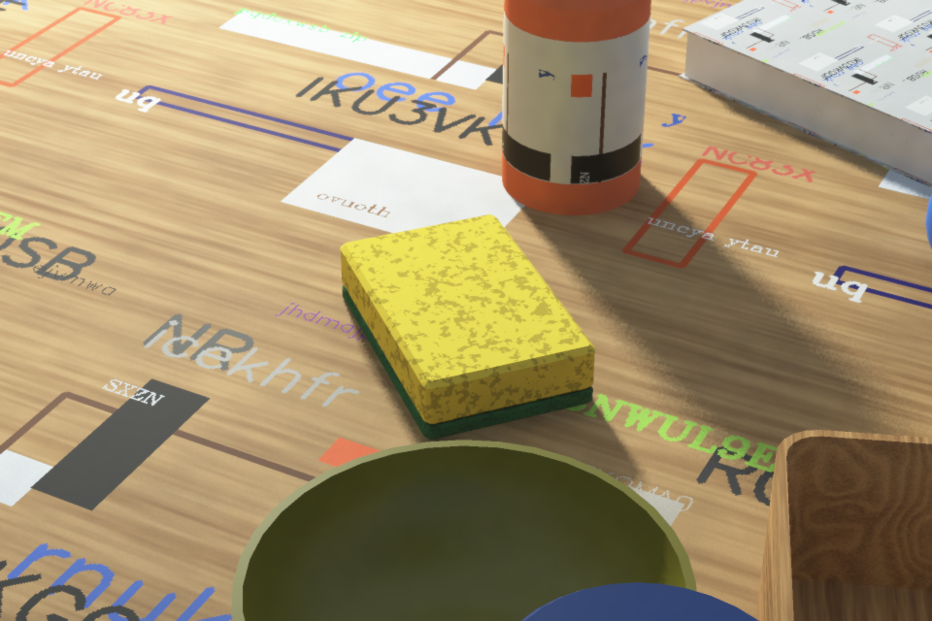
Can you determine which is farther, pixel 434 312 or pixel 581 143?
pixel 581 143

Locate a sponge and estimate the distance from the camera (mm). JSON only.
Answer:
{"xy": [465, 326], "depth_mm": 652}

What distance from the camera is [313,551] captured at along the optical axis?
0.558 m

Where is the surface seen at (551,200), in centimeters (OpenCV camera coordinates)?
(3.6, -4.6, 76.0)

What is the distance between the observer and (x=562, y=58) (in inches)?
28.45

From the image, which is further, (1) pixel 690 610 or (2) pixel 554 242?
(2) pixel 554 242

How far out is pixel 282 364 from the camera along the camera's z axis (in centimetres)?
67.5

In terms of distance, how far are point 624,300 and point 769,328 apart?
0.187ft

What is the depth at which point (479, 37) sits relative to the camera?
2.959 feet

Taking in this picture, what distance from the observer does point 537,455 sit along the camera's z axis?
0.570 m

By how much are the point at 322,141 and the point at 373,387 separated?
186 millimetres

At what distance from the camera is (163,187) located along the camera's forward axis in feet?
2.564

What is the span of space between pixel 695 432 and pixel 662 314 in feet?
0.240

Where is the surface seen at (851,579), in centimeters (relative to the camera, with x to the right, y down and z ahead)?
(12.1, 8.4, 57.2)

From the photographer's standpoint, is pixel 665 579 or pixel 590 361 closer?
pixel 665 579

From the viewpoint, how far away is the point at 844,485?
55.2 centimetres

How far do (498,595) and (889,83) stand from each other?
35.1cm

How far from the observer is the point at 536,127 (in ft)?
2.444
